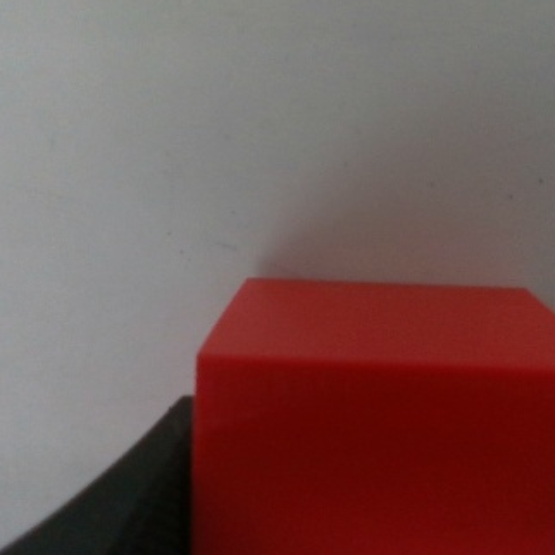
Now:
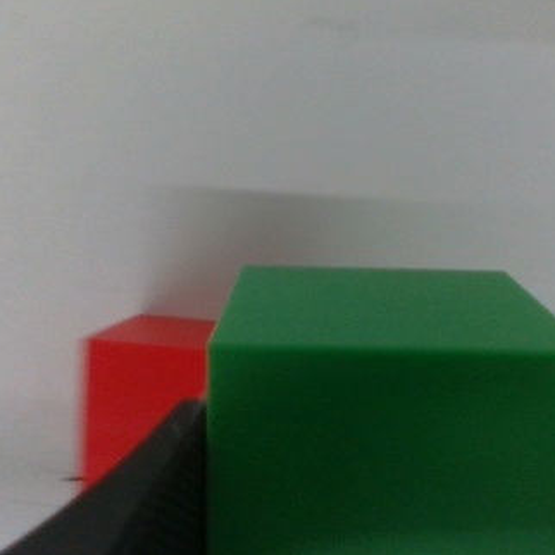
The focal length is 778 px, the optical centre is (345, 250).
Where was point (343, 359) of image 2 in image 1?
moved
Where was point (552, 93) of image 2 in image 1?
out of view
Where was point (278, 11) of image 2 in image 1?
out of view
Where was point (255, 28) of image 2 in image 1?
out of view
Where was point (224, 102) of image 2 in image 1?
out of view
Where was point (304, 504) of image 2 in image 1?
moved
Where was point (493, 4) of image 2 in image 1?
out of view
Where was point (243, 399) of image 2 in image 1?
moved
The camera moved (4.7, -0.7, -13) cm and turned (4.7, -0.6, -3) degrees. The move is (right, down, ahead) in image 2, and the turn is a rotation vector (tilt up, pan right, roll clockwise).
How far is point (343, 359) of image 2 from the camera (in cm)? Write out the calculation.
In image 1: it moved, so can't triangulate
Estimated depth ≈ 11.0 cm
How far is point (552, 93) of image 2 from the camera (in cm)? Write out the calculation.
In image 1: out of view, so can't triangulate
Estimated depth ≈ 26.2 cm
